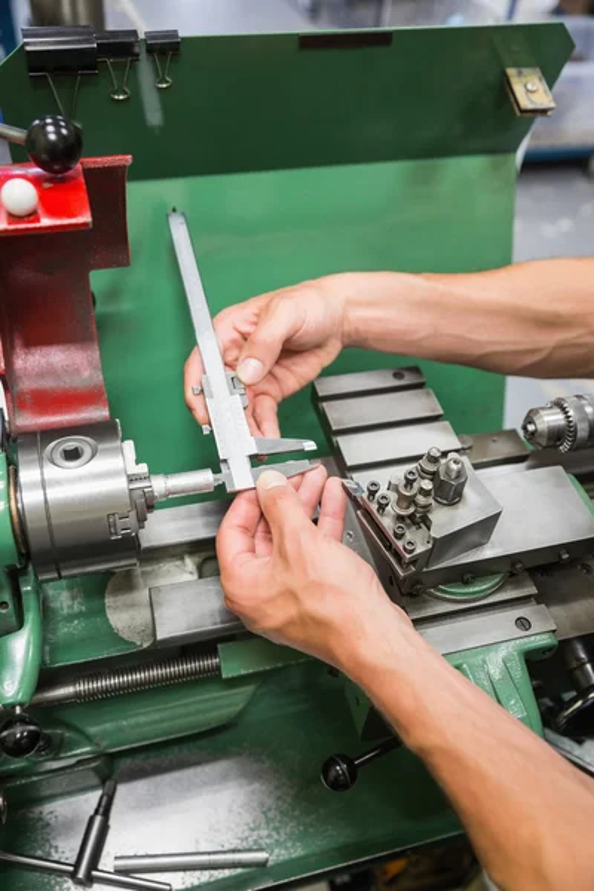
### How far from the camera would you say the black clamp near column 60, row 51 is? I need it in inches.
That's 30 inches.

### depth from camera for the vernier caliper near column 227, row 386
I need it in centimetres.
Looks like 72 centimetres.

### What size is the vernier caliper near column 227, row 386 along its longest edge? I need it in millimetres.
That's around 202 millimetres.

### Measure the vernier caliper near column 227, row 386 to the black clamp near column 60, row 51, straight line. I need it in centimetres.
About 29 centimetres apart.

